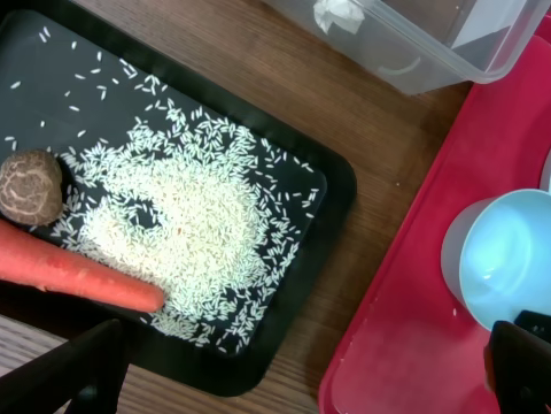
Query: For this image, determine the depth of the point at <536, 280>.
Result: The depth of the point at <536, 280> is 32 centimetres.
Query: What's the distance to the point at <136, 165> from the camera position?
Result: The point at <136, 165> sits 28 centimetres from the camera.
Query: I'm wondering how far the point at <315, 214> is from the point at <302, 66>.
Result: The direct distance between the point at <302, 66> and the point at <315, 214> works out to 12 centimetres.
Query: distance camera the point at <302, 66>
Result: The point at <302, 66> appears at a camera distance of 29 centimetres.
Query: Can you tell how far the point at <201, 339> is from the camera?
Result: The point at <201, 339> appears at a camera distance of 29 centimetres.
